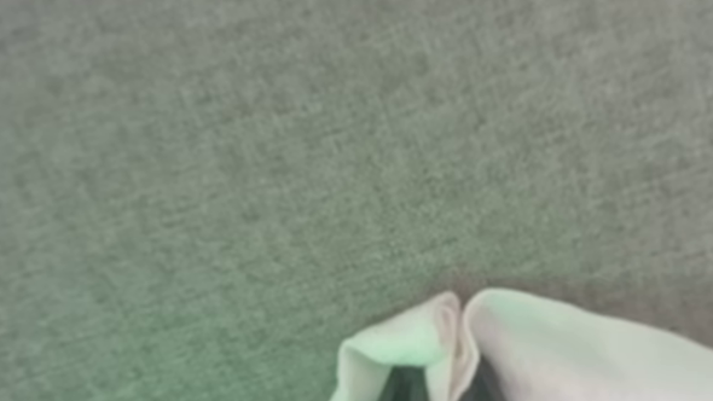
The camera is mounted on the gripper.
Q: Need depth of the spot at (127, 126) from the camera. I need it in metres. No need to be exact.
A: 0.12m
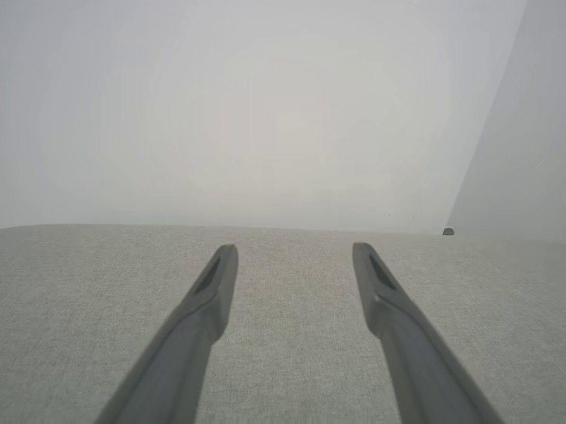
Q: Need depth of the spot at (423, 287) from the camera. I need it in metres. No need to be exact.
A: 0.32m
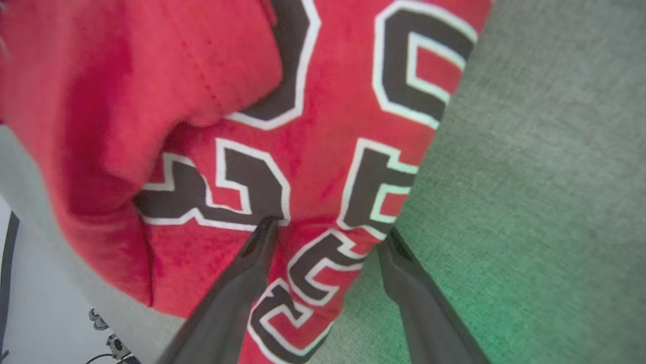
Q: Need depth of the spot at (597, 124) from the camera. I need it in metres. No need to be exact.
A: 0.07m
